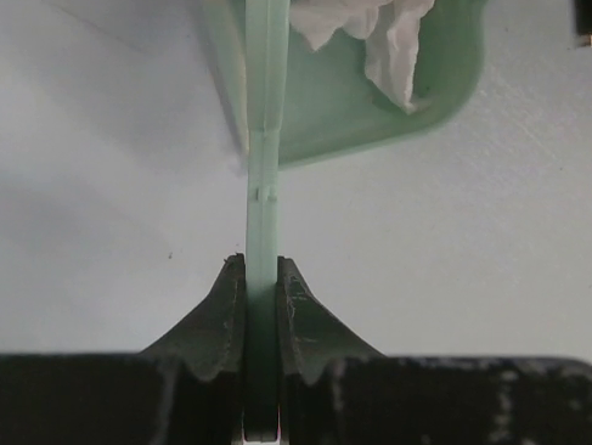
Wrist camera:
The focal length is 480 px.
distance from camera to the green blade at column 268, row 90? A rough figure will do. 12 centimeters
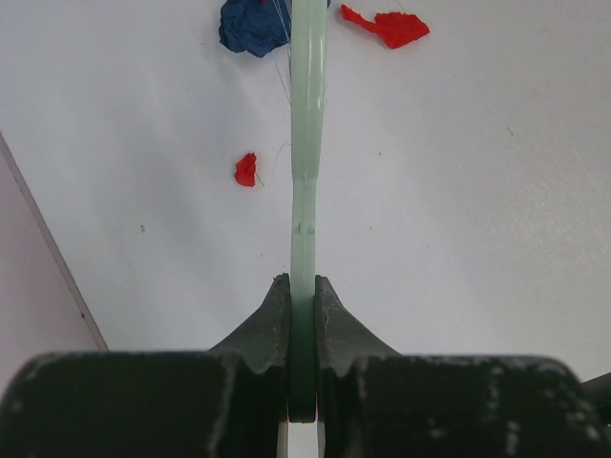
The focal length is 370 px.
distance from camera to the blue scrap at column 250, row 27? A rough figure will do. 35 centimeters
